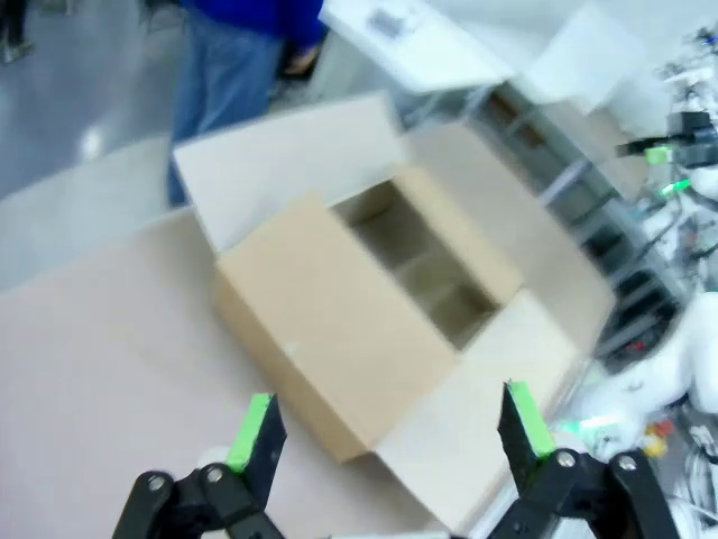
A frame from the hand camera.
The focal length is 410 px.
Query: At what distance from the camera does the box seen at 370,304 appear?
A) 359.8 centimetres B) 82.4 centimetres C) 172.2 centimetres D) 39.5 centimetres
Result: D) 39.5 centimetres
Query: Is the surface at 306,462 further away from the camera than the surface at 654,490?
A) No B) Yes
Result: B) Yes
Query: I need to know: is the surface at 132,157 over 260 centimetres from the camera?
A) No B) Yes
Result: A) No
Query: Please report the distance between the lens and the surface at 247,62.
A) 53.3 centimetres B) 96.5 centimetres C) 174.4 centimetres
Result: B) 96.5 centimetres
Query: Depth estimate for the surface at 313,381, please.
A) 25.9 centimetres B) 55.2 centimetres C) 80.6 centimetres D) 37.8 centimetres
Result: D) 37.8 centimetres
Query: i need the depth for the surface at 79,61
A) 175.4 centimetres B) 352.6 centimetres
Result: A) 175.4 centimetres
